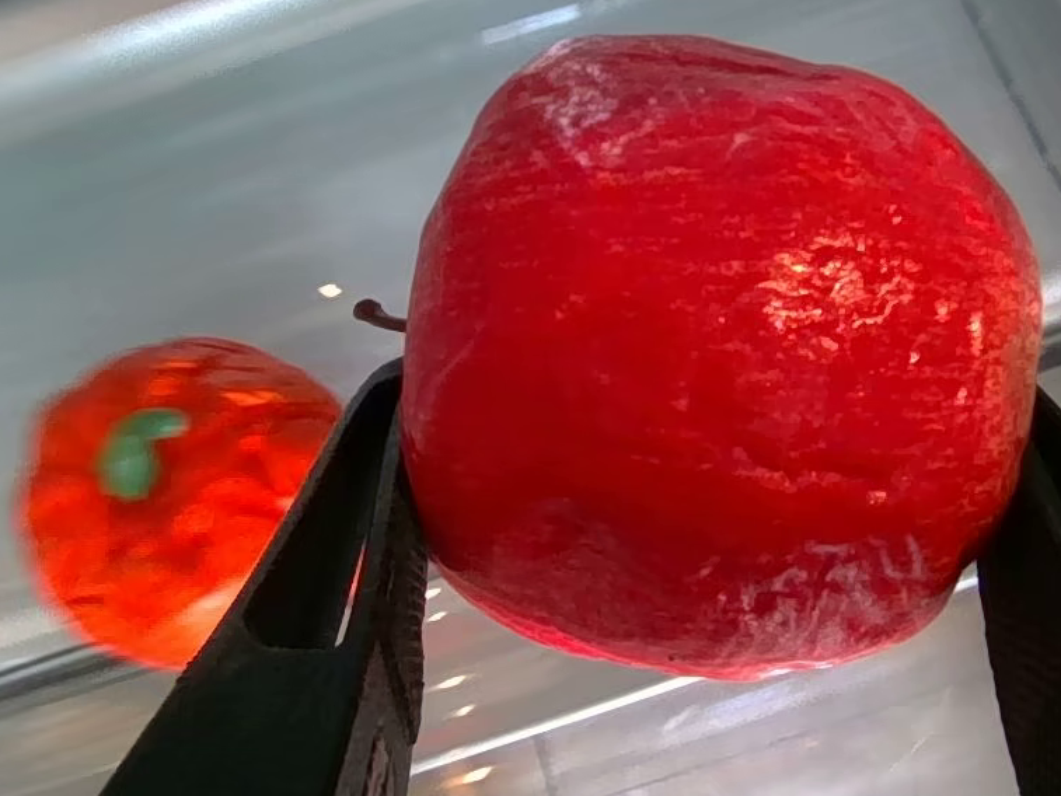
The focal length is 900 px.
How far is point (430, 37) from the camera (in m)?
0.265
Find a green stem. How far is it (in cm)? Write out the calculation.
Pixel: (131, 454)
Edges: (109, 495), (163, 408)
Size in pixels = sqrt((163 - 109)**2 + (495 - 408)**2) = 102 px
Physical size ~ 2.1 cm
Distance = focal length * physical size / size in pixels = 900 * 2.1 / 102 = 18.5 cm
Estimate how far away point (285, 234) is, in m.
0.258
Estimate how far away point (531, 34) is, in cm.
26.4
